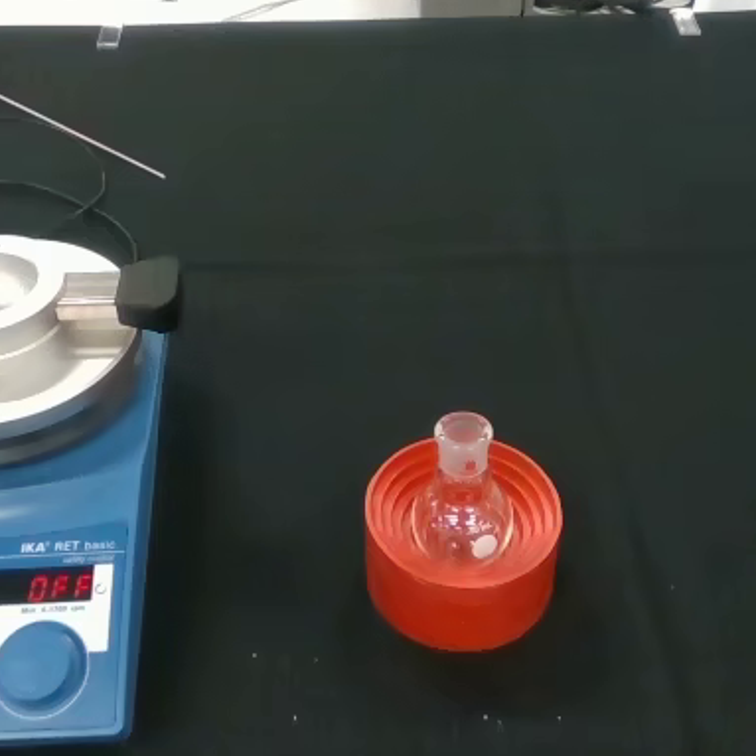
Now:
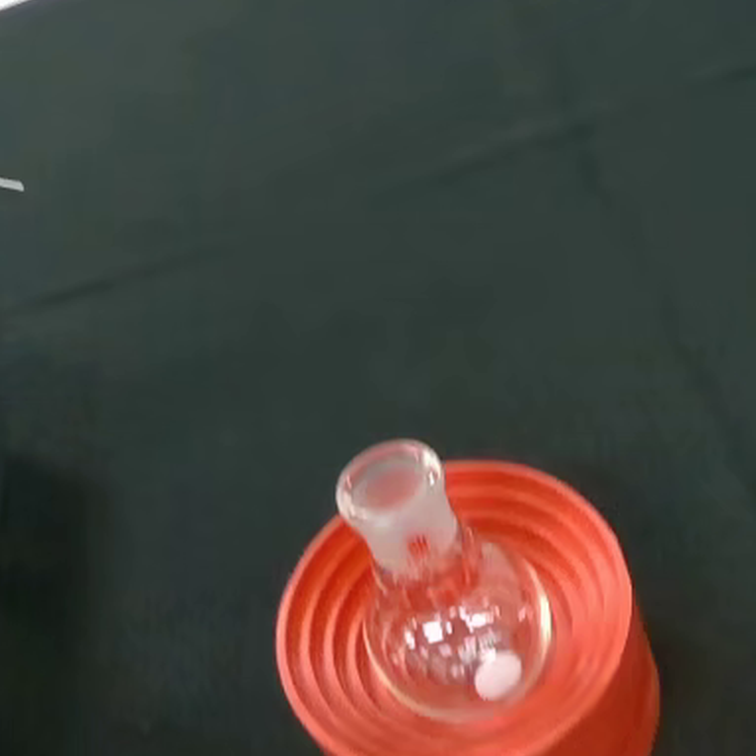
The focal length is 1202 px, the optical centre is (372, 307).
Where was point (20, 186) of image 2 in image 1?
[163, 176]
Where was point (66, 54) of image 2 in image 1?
[197, 84]
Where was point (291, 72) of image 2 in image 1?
[369, 154]
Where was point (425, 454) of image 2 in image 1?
[486, 422]
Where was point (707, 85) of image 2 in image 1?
[647, 255]
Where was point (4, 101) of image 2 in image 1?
[148, 106]
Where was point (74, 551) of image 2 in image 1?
[203, 433]
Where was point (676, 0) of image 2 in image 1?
[639, 191]
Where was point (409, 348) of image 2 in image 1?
[433, 366]
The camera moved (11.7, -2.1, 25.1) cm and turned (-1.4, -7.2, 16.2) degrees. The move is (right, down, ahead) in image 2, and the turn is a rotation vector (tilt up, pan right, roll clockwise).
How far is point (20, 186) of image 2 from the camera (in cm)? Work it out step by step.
Match in image 1: (163, 176)
Lens distortion: small
Without the rotation = (163, 176) rotated by (1.4, 7.2, -16.2) degrees = (282, 191)
Shift in x = 282 − 20 = 262 px
Pixels from centre = 282 − 372 = -90 px
Depth = (focal length × move right − pixels from centre × move ahead) ÷ shift = (1202 × 11.7 − (-90) × 25.1) ÷ 262 = (14063.4 − (-2259)) ÷ 262 = 16322.4 ÷ 262 = 62.3 cm
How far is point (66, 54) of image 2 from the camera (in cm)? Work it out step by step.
Match in image 1: (197, 84)
Lens distortion: small
Without the rotation = (197, 84) rotated by (1.4, 7.2, -16.2) degrees = (288, 93)
Shift in x = 288 − 66 = 222 px
Pixels from centre = 288 − 372 = -84 px
Depth = (focal length × move right − pixels from centre × move ahead) ÷ shift = (1202 × 11.7 − (-84) × 25.1) ÷ 222 = (14063.4 − (-2108.4)) ÷ 222 = 16171.8 ÷ 222 = 72.8 cm
